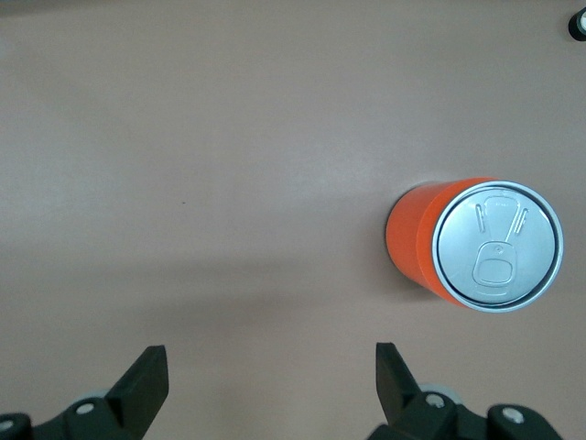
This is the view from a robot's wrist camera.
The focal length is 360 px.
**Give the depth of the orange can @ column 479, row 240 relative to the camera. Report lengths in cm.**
43.8 cm.

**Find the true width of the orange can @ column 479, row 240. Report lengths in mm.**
164 mm.

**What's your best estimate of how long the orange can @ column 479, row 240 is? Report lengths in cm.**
25.1 cm.

